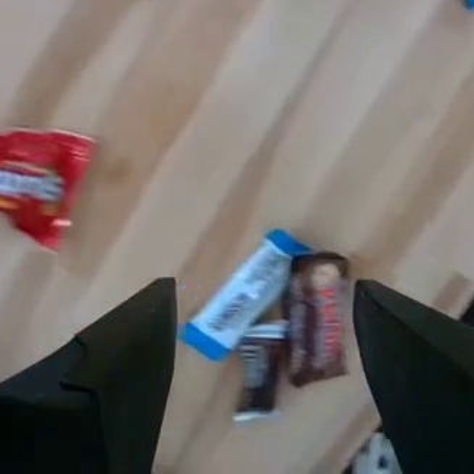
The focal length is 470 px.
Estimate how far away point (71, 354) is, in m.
0.07
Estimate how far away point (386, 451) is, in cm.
33.6
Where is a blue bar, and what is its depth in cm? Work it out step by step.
Location: (237, 293)
Opposite edges: (196, 349), (297, 241)
Apparent size = √((297 − 196)² + (349 − 241)²) = 148 px
Actual size ≈ 9.4 cm
Depth = focal length × actual size ÷ apparent size = 470 × 9.4 ÷ 148 = 29.9 cm
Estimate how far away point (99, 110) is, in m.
0.27
